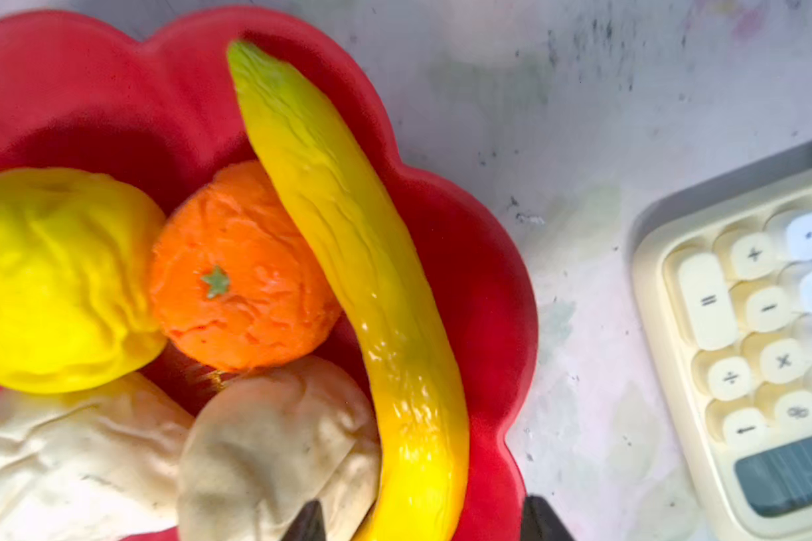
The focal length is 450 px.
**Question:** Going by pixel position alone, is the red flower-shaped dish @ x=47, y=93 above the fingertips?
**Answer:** yes

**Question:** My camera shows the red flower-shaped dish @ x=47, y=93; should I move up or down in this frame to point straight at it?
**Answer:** up

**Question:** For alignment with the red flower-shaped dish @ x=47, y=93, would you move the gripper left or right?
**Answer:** left

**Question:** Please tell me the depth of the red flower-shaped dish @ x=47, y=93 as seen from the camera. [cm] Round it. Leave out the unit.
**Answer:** 15

